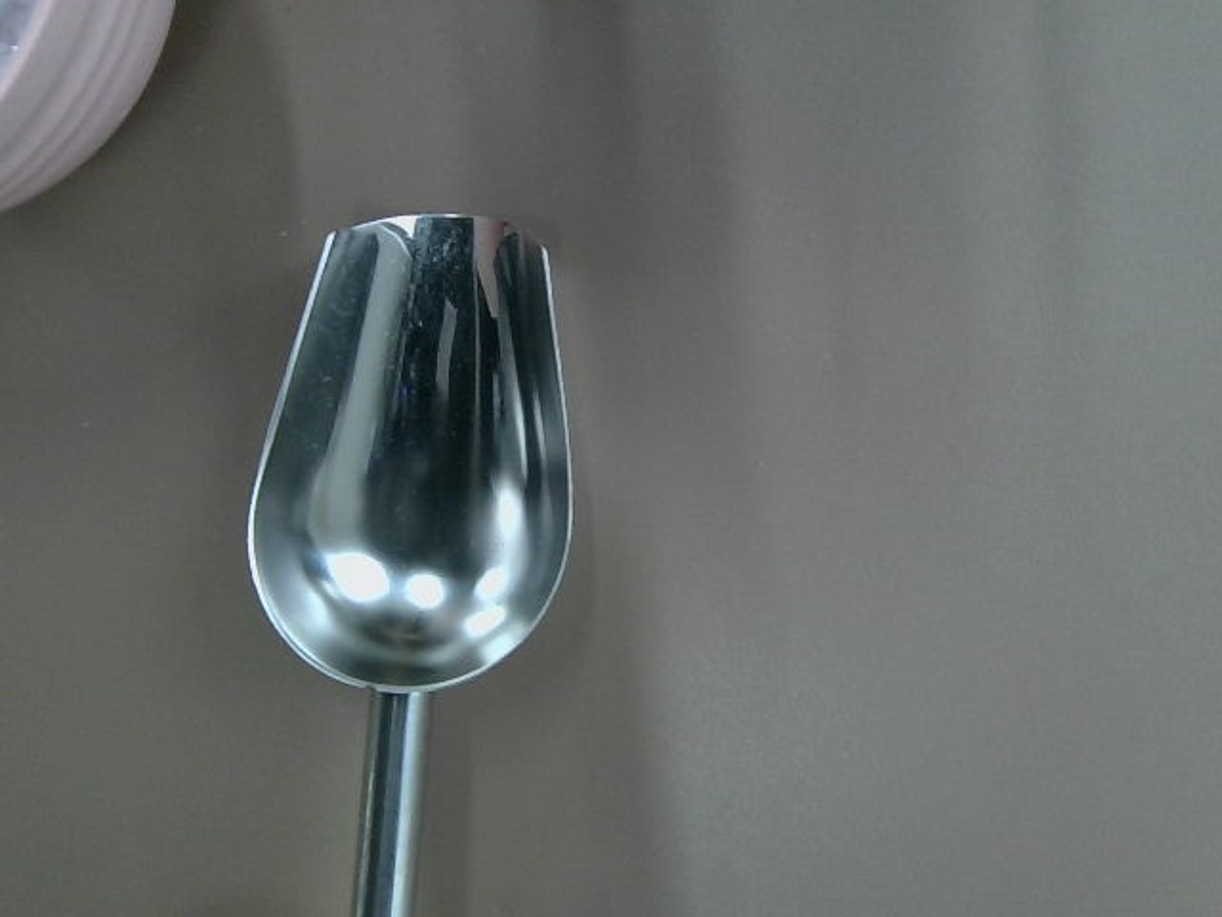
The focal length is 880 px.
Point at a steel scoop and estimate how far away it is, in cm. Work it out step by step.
Location: (413, 501)
Edge pixels: (252, 566), (562, 566)
Size in the image = 562 - 252 = 310 px
Real size ≈ 9.2 cm
Distance = focal length * real size / size in the image = 880 * 9.2 / 310 = 26.1 cm
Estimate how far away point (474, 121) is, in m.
0.287
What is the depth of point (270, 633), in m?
0.309
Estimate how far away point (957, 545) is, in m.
0.283
